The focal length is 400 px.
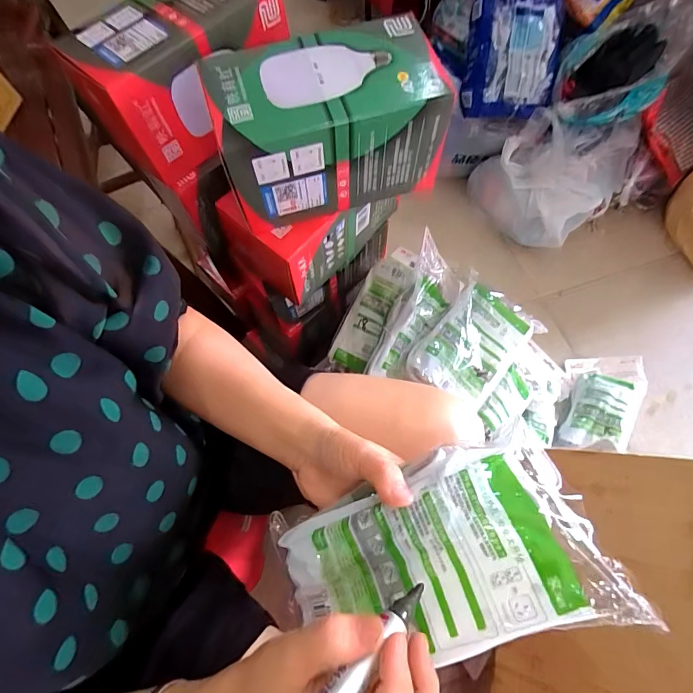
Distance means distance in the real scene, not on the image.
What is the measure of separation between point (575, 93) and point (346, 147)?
0.713m

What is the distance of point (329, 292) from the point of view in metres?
0.645

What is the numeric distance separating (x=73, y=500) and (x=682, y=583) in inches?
17.52

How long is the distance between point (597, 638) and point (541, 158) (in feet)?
2.905

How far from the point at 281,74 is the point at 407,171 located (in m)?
0.155

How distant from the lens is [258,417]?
34.9 centimetres

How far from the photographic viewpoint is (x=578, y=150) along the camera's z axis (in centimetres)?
89.9

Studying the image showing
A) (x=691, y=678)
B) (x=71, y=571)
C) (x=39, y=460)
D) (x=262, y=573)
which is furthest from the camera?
(x=262, y=573)

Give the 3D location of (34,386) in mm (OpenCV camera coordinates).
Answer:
(-162, 21, 207)

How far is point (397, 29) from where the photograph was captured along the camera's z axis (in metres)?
0.394

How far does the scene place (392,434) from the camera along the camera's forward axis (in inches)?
14.21

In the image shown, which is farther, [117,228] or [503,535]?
[117,228]

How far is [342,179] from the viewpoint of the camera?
0.413 metres

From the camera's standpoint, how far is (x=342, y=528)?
0.922ft

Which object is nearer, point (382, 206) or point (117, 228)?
point (117, 228)

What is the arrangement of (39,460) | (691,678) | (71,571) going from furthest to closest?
1. (691,678)
2. (71,571)
3. (39,460)

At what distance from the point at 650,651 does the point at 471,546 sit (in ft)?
0.653

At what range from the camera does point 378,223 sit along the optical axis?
57.5cm

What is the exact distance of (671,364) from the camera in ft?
2.816

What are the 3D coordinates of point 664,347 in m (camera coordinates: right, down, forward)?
(0.697, 0.002, 0.876)

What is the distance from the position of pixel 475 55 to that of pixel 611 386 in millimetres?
711

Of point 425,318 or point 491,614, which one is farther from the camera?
point 425,318

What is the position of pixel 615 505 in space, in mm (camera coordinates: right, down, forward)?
(244, 145, 363)
